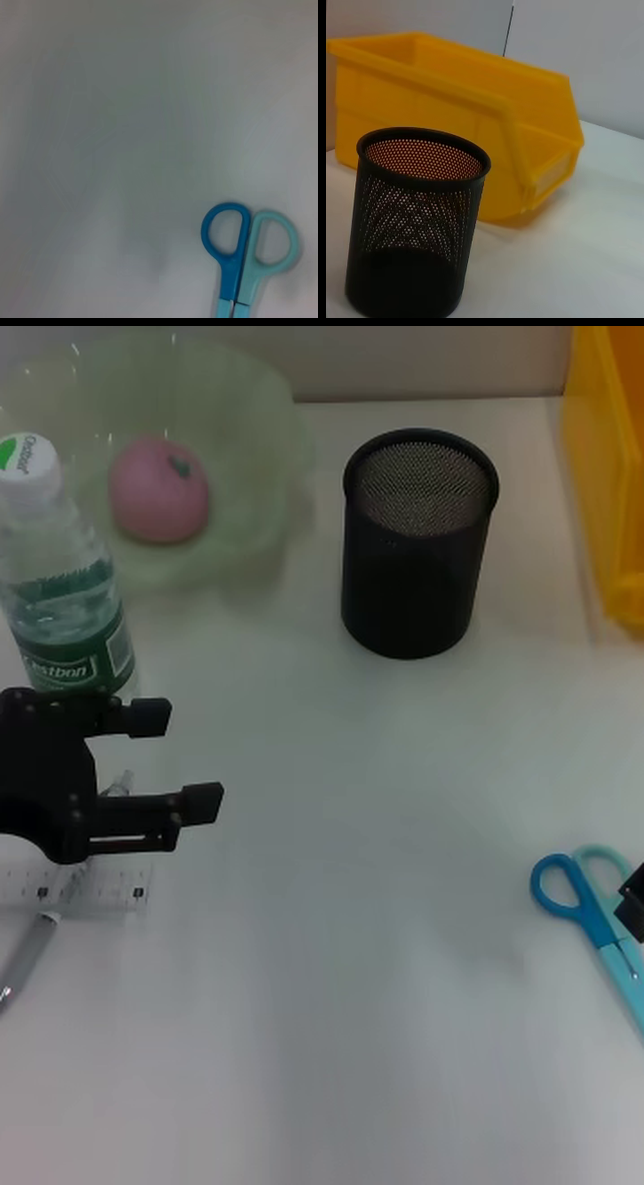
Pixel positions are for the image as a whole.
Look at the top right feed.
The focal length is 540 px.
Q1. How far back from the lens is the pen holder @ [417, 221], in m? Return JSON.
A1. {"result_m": 0.315}

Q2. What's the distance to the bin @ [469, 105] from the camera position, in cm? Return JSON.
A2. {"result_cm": 43.5}

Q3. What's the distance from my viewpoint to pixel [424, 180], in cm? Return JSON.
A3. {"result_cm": 30.0}

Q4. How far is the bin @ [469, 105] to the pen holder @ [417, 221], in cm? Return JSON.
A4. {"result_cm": 14.6}

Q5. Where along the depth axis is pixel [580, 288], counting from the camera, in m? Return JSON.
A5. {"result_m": 0.408}

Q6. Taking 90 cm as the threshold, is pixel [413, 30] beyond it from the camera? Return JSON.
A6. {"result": false}

